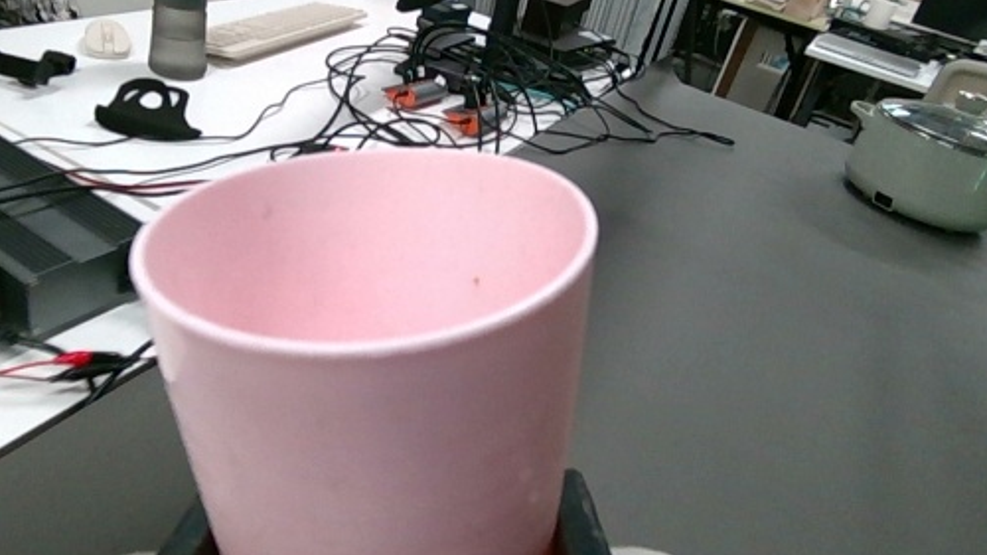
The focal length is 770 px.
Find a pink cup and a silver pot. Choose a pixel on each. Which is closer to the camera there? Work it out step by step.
Pink cup: pixel (368, 313), depth ≈ 14.5 cm
Silver pot: pixel (942, 164), depth ≈ 113.1 cm
Depths: 14.5 < 113.1
Closer to the camera: pink cup
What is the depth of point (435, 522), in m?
0.10
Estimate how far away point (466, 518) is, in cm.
9.8
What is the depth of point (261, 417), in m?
0.09
